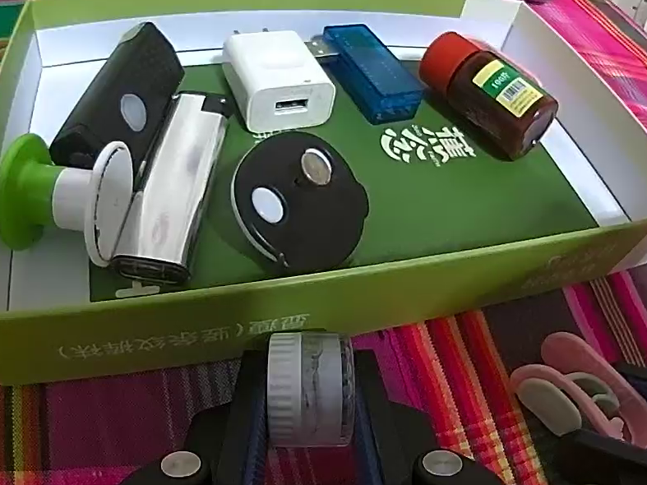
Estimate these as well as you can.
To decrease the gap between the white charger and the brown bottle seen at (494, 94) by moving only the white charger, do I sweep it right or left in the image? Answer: right
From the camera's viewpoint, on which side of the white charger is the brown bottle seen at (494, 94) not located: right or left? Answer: left
